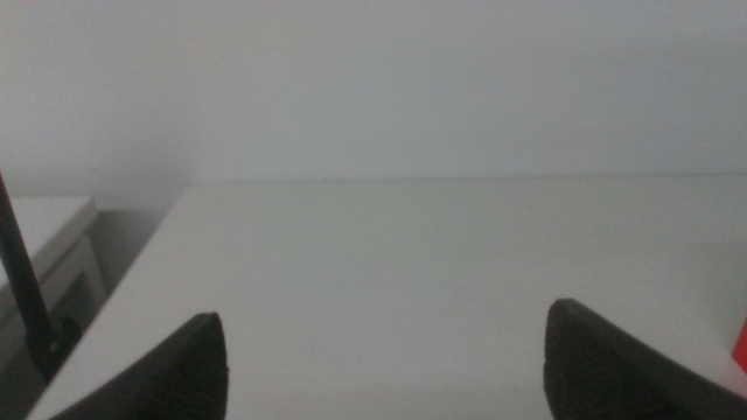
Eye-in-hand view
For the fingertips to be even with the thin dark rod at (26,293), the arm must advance 0.29 m.
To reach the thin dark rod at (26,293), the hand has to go left.
